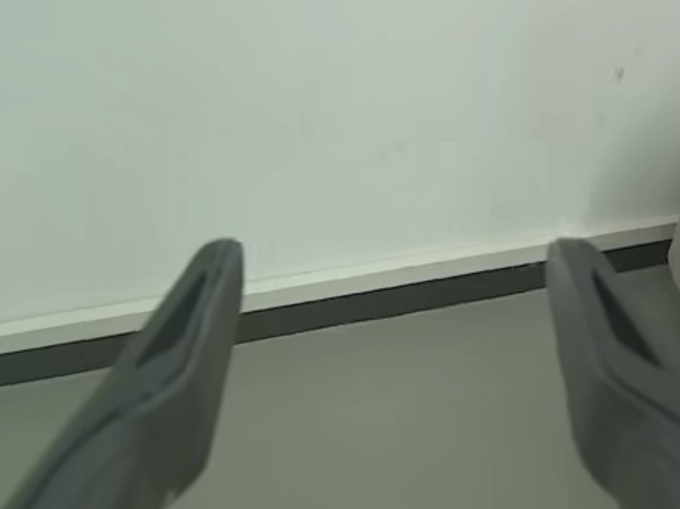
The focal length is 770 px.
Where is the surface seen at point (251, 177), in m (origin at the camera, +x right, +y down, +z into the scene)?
(-0.070, -0.064, 0.628)

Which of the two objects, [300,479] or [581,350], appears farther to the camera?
[300,479]

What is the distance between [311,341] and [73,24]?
1.182 feet

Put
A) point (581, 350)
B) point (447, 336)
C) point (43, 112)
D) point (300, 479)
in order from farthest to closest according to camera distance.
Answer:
1. point (447, 336)
2. point (300, 479)
3. point (43, 112)
4. point (581, 350)

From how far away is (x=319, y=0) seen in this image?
55.6 centimetres

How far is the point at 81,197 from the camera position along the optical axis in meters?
0.595

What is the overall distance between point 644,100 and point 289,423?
0.444m

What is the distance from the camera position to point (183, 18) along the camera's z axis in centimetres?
53.6

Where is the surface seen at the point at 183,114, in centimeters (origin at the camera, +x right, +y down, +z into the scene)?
(-11.6, -10.6, 57.9)

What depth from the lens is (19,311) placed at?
64.1cm

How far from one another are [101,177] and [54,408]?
21.2 cm

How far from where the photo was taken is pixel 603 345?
9.1 cm

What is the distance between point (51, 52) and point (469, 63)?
320 millimetres

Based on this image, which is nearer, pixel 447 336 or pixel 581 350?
pixel 581 350

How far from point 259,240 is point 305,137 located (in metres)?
0.103

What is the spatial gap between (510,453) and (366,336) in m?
0.180

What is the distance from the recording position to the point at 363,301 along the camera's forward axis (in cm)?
74.4

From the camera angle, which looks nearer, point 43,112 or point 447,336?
point 43,112

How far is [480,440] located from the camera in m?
0.662

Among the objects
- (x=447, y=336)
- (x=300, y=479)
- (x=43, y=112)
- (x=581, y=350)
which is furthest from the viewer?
(x=447, y=336)

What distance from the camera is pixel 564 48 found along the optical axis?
639 millimetres

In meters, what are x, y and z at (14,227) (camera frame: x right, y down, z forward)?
(-0.247, -0.021, 0.595)

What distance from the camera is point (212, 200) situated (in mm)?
630
